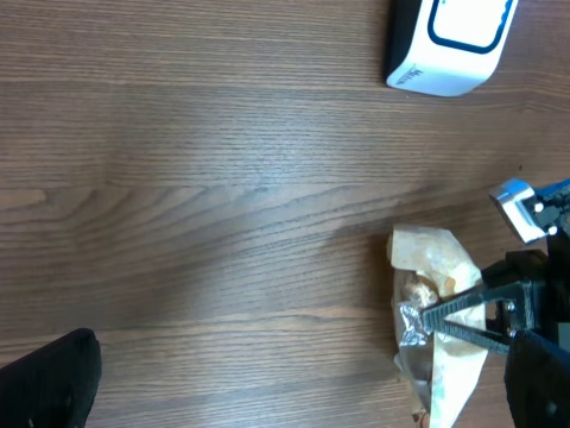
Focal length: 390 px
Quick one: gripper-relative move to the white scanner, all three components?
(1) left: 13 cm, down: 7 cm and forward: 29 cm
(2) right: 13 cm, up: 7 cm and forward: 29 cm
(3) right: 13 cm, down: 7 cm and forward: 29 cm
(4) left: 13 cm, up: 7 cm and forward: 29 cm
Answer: (2) right: 13 cm, up: 7 cm and forward: 29 cm
